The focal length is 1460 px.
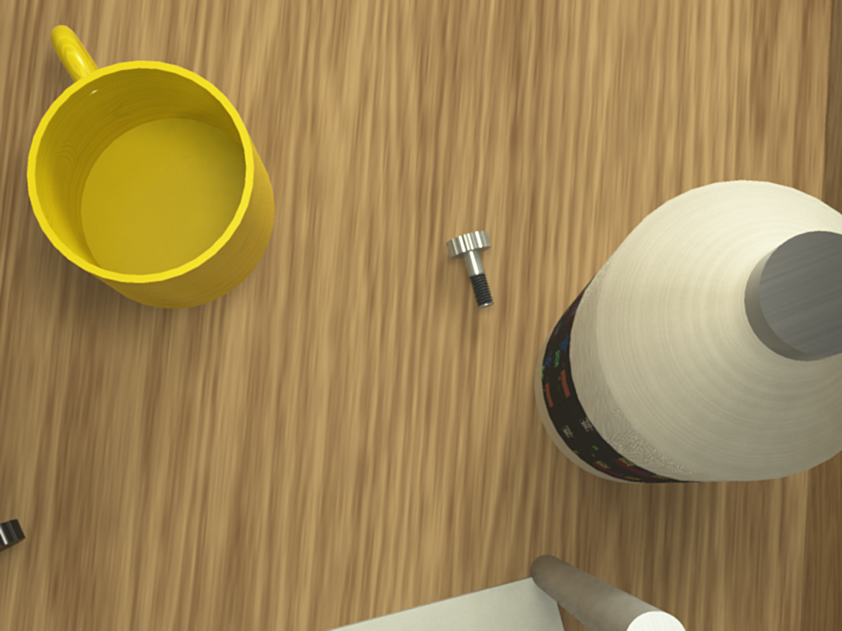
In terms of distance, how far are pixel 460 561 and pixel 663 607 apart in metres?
0.092

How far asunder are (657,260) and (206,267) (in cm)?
23.6

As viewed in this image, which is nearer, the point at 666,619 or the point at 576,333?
the point at 666,619

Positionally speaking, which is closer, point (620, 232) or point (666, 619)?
point (666, 619)

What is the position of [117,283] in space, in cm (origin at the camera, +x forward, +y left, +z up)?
(58.9, 12.3, 1.3)

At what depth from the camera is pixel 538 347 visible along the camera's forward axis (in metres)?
0.657

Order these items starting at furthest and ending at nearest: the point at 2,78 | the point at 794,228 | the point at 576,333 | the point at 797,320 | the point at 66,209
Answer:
the point at 2,78, the point at 66,209, the point at 576,333, the point at 794,228, the point at 797,320

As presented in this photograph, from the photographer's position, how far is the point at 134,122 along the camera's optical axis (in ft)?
2.159

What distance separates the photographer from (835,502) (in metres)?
1.381

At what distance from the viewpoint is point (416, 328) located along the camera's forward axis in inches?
25.91

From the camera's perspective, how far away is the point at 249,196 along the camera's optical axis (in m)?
0.580

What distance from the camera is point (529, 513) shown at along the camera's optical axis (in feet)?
2.128

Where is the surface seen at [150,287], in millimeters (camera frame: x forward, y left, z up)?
(589, 109, 11)

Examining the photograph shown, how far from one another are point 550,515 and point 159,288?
20.0cm

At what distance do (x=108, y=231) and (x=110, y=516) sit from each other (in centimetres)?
12.8

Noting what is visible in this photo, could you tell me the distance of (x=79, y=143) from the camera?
629 millimetres

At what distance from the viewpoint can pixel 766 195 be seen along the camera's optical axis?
0.416 metres
